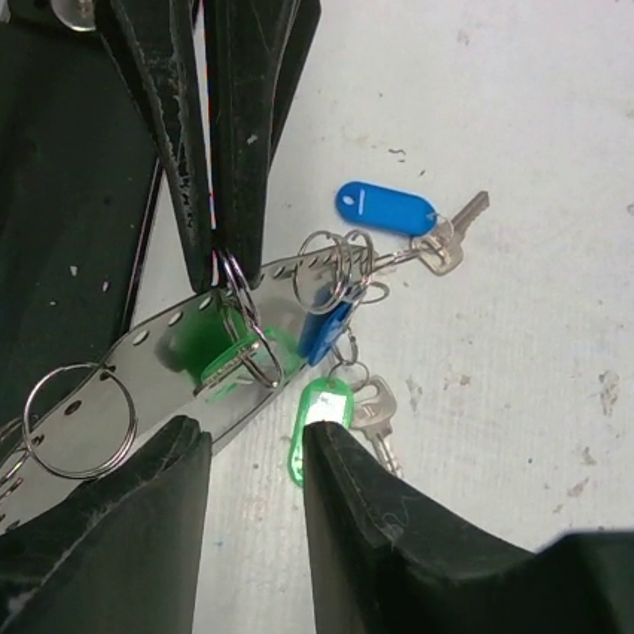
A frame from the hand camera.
direction to move the green key located at [325, 405] to reach the silver key located at [439, 244], left or right: right
Toward the green key located at [325, 405], the silver key located at [439, 244] must move in the image in this vertical direction: down.
the location of the silver key located at [439, 244] relative to the blue key located at [374, 207], in camera left/right, up/down, forward/back: 3.2 centimetres right, 1.7 centimetres down and 0.5 centimetres forward
